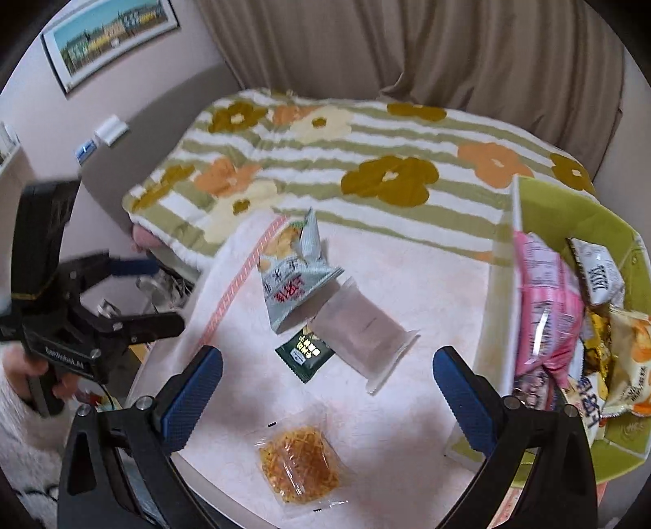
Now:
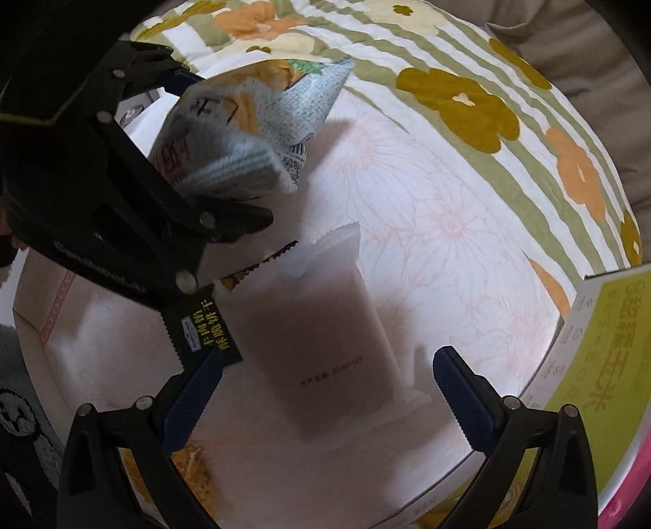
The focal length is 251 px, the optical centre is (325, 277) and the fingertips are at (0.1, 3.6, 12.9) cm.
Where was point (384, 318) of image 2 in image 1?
[383, 310]
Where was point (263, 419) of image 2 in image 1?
[351, 385]
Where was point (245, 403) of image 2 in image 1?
[337, 380]
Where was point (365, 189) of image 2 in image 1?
[350, 265]
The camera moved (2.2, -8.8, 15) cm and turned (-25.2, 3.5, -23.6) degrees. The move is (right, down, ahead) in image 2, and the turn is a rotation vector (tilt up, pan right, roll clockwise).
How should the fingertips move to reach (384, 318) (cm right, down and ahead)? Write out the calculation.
In image 1: (383, 310)
Lens distortion: small
With the camera's turn undone = (383, 310) rotated by (25.2, -3.5, 23.6) degrees = (373, 219)
Shift in y = 219 - 318 = -99 px
Pixels from centre = 219 - 277 = -58 px
Depth = (focal length × move down - pixels from centre × move ahead) / shift = (251 × (-8.8) - (-58) × 15) / (-99) = (-2208.8 - (-870)) / (-99) = -1338.8 / (-99) = 13.5 cm
Right of the camera = (x - centre x) × depth / focal length = (384 - 325) × 13.5 / 251 = 3.2 cm
Down from the camera = (y - centre y) × depth / focal length = (318 - 277) × 13.5 / 251 = 2.2 cm
From the fingertips = (right, down, depth) - fingertips = (3.2, 2.2, 13.5) - (0.1, 3.6, 12.9) = (3.1, -1.4, 0.6) cm
Between the fingers? maybe
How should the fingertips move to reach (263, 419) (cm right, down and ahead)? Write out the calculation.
In image 1: (351, 385)
Lens distortion: large, but it has little effect on this depth
With the camera's turn undone = (351, 385) rotated by (25.2, -3.5, 23.6) degrees = (314, 270)
Shift in y = 270 - 419 = -149 px
Pixels from centre = 270 - 277 = -7 px
Depth = (focal length × move down - pixels from centre × move ahead) / shift = (251 × (-8.8) - (-7) × 15) / (-149) = (-2208.8 - (-105)) / (-149) = -2103.8 / (-149) = 14.1 cm
Right of the camera ≈ -4.0 cm
Down from the camera ≈ 9.3 cm
From the fingertips = (right, down, depth) - fingertips = (-4.0, 9.3, 14.1) - (0.1, 3.6, 12.9) = (-4.1, 5.7, 1.2) cm
Between the fingers? no
